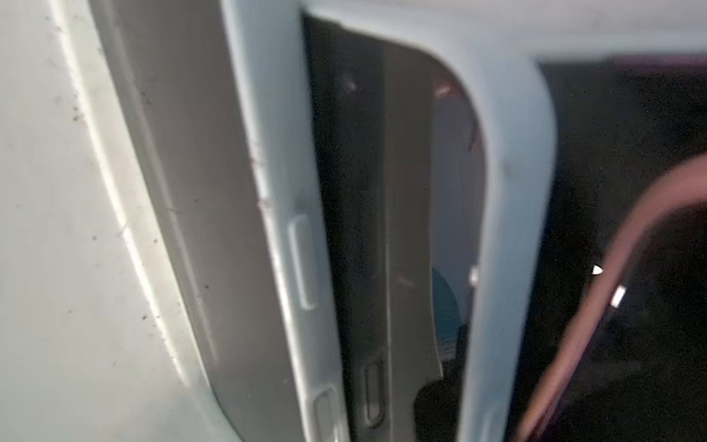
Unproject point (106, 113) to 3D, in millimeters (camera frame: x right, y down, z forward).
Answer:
(-58, -23, 115)

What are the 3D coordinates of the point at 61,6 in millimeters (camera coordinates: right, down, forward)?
(-62, -42, 106)

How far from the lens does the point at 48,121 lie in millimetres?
109

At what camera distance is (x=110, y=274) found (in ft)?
0.41

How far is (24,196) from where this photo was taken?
0.11m

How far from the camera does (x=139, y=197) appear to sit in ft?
0.41

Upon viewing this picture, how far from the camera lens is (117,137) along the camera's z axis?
4.63 inches

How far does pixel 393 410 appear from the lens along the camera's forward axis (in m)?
0.08

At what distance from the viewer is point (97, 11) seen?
103 mm

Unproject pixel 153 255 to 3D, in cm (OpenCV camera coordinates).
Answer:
(-5.3, 0.9, 12.9)

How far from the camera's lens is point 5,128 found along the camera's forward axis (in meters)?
0.10

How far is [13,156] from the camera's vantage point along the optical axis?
0.11 meters
